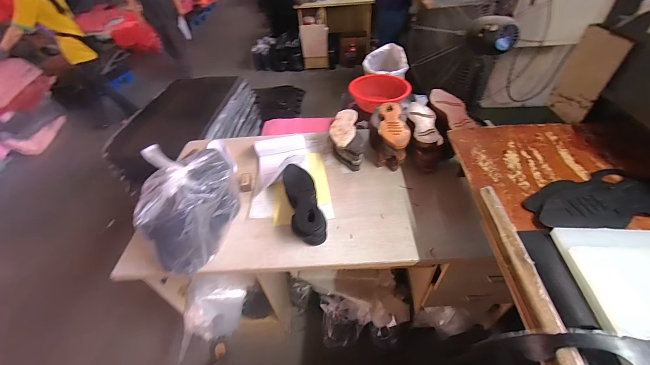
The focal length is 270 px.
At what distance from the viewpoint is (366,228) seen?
0.856 m

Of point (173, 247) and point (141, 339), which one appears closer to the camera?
point (173, 247)

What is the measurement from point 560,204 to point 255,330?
1.225 meters

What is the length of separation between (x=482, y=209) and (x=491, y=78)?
1.710 m

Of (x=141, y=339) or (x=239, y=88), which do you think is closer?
(x=141, y=339)

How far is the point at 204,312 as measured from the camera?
1.058 meters

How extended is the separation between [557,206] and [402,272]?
690 millimetres

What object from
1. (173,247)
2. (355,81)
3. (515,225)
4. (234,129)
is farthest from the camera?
(355,81)

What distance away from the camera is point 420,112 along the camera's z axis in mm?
1064

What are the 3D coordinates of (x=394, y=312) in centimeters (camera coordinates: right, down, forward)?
(28.4, 53.4, 112.8)

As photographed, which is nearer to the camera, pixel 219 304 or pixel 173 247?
pixel 173 247

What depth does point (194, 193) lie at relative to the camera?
0.702 meters

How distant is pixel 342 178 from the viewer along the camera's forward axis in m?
1.043

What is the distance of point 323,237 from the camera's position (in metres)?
0.825

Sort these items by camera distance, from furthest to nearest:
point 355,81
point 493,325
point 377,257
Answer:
point 355,81 → point 493,325 → point 377,257

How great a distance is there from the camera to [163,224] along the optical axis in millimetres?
648

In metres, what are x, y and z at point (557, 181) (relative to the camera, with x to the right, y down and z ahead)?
(0.584, -0.003, 0.689)

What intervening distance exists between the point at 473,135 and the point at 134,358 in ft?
5.667

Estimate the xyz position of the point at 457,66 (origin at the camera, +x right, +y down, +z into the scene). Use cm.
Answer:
(64.2, -56.4, 133.4)

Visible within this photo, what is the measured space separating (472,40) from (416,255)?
101.9cm

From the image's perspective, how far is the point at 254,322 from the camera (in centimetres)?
125.2

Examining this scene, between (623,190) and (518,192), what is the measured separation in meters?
0.192

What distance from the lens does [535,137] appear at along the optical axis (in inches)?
31.42
